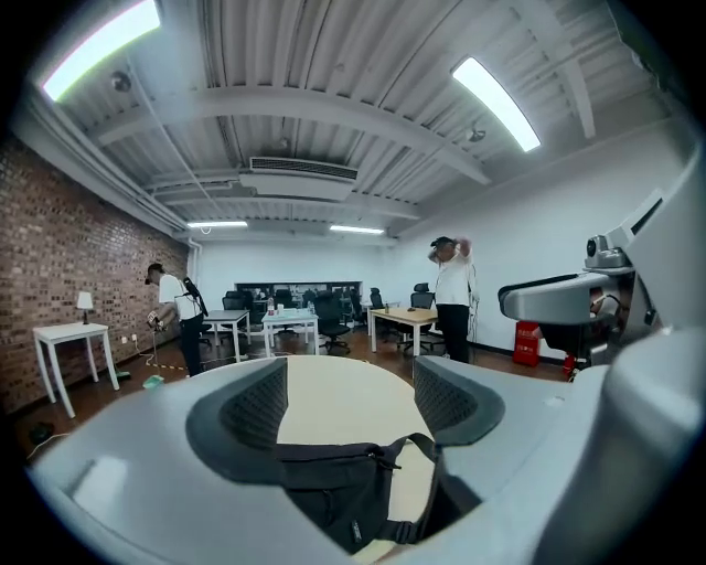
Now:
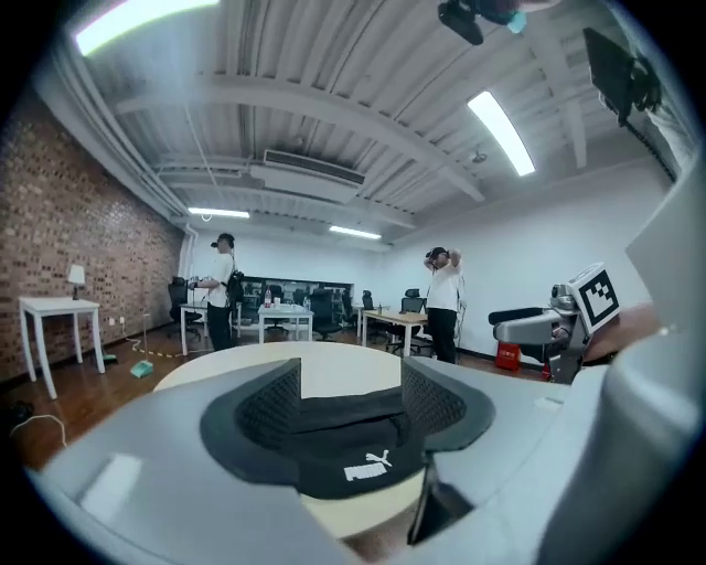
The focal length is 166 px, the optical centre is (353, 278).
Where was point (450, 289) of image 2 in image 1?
[460, 282]
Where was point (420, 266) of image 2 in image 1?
[426, 259]
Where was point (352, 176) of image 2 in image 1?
[344, 172]
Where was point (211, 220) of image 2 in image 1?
[211, 232]
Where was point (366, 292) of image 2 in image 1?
[374, 290]
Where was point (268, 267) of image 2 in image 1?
[274, 272]
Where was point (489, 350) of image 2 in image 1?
[506, 344]
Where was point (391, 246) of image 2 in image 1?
[396, 240]
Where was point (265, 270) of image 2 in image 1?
[271, 276]
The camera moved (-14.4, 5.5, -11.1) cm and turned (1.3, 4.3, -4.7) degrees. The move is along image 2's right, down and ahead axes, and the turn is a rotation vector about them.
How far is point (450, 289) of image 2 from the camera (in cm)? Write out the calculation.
In image 1: (460, 282)
Lens distortion: too large to triangulate
Depth ≈ 175.4 cm
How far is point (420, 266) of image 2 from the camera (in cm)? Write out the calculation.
In image 1: (426, 259)
Lens distortion: small
Corrected for the turn = (426, 259) rotated by (-1.3, -4.3, 4.7) degrees = (413, 269)
Parallax in x = 413 − 420 = -7 px, too small to triangulate
Depth ≈ 371.9 cm
